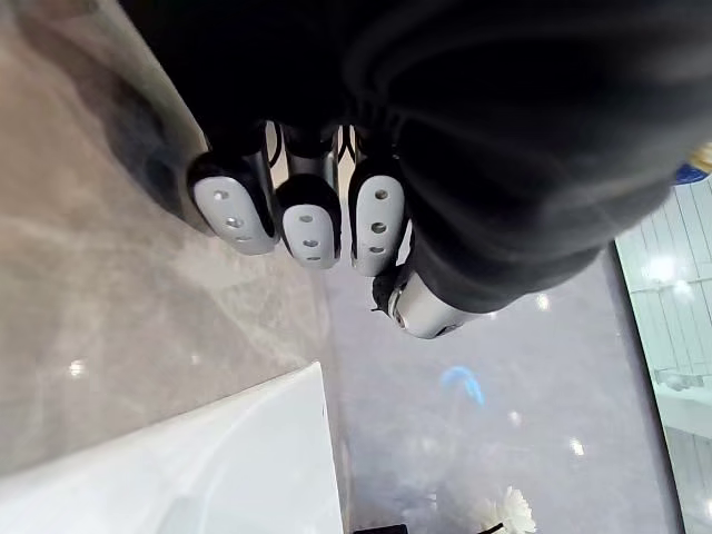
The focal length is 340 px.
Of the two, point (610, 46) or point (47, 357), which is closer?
point (610, 46)

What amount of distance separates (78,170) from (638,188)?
0.095 m

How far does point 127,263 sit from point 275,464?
13.6 cm

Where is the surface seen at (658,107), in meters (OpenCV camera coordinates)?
(0.034, -0.020, 0.039)

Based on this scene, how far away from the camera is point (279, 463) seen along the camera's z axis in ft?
0.569

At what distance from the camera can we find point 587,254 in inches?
2.47

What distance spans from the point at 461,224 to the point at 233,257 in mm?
111

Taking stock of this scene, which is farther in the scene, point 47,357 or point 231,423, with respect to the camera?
point 231,423

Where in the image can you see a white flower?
[505, 514]

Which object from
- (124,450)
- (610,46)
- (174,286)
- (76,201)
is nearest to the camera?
(610,46)

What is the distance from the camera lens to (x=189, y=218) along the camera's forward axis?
0.114m

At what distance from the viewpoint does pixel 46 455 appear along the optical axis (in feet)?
0.231

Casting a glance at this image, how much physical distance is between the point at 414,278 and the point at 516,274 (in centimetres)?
2.9

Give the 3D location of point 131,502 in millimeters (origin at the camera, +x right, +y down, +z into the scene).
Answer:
(-64, 61, 91)

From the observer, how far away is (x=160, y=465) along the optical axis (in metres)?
0.103

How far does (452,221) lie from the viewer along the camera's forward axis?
6.2 cm

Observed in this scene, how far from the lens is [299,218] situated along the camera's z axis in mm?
109

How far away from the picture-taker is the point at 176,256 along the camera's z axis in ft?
0.351
